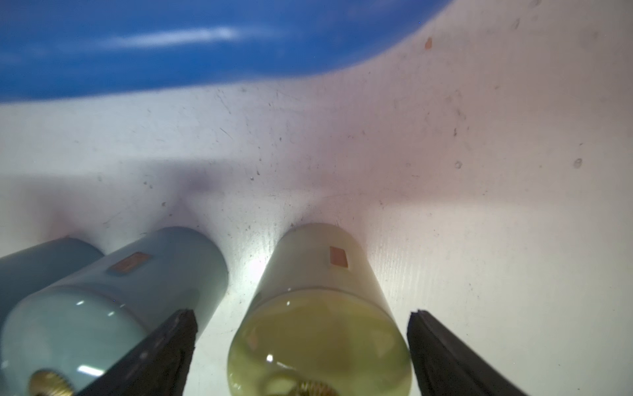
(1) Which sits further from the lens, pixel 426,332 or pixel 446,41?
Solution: pixel 446,41
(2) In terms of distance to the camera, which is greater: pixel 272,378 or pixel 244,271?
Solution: pixel 244,271
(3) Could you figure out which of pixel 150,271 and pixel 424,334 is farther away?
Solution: pixel 150,271
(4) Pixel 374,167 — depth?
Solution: approx. 162 millimetres
